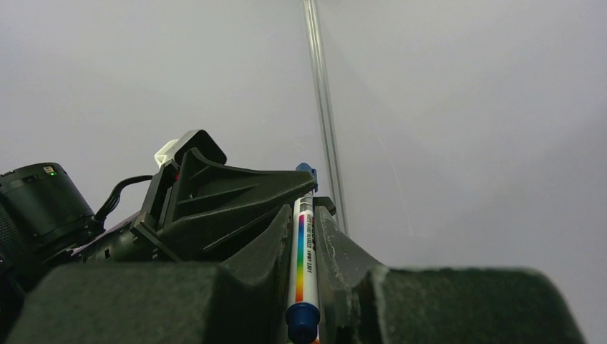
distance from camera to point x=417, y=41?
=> Maybe 28 in.
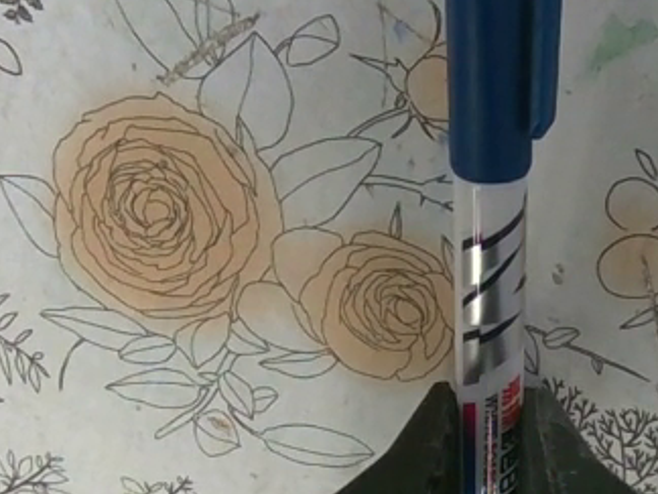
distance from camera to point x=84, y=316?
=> Maybe 7 in.
